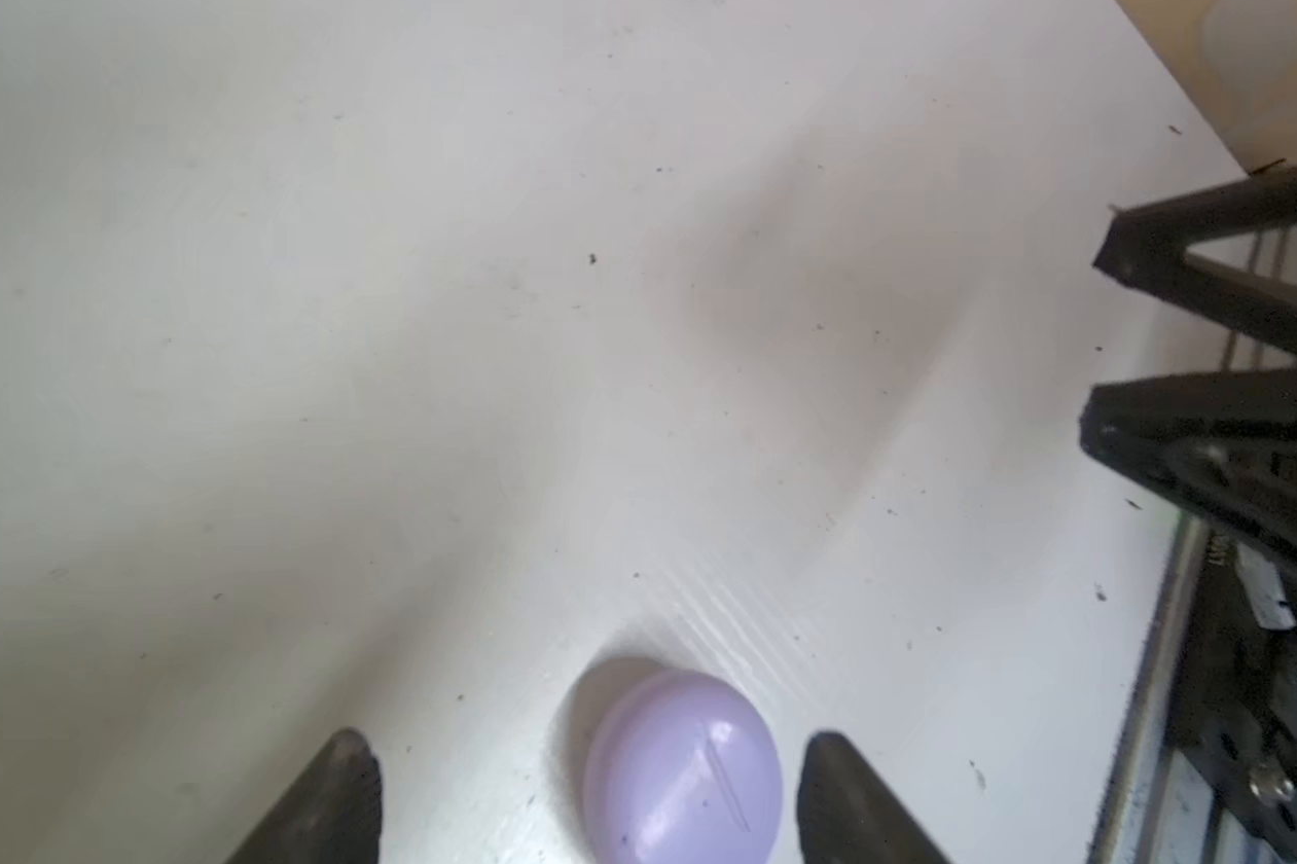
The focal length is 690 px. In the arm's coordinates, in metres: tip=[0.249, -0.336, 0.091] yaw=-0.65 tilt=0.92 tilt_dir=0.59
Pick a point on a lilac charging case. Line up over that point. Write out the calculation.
Lilac charging case: pixel (681, 784)
Spot straight below the gripper: (457, 737)
Offset right in the image ≈ 0.051 m
Offset up in the image ≈ -0.010 m
Image right, in the arm's axes = (cos(yaw), sin(yaw)) = (cos(-0.65), sin(-0.65)) = (0.796, -0.605)
Image up, in the arm's axes = (-sin(yaw), cos(yaw)) = (0.605, 0.796)
Move = offset right * image right + offset up * image up = 0.051 * (0.796, -0.605) + (-0.010) * (0.605, 0.796) = (0.035, -0.039) m
New position = tip + move = (0.249, -0.336) + (0.035, -0.039) = (0.284, -0.375) m
Distance to move = sqrt(0.035^2 + (-0.039)^2) = 0.052 m
Lined up already (within 0.02 m)? 0.052 >= 0.02, so no
